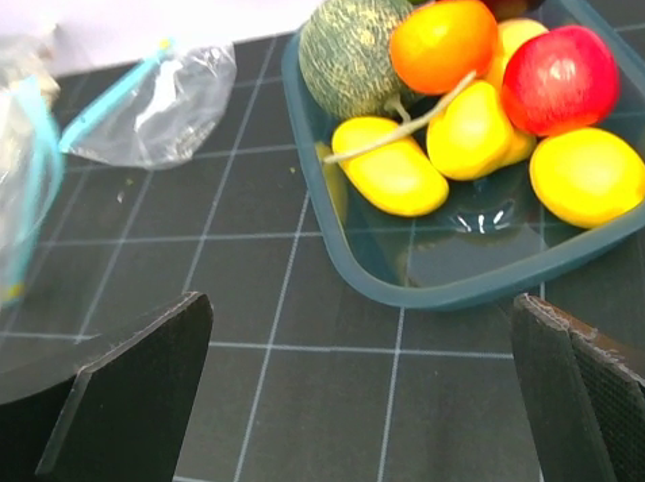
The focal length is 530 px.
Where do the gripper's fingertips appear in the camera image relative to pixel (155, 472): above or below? Above
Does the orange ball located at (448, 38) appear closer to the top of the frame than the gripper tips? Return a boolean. True
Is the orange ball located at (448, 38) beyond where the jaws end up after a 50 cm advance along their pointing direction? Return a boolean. False
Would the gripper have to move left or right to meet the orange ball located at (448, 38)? Right!
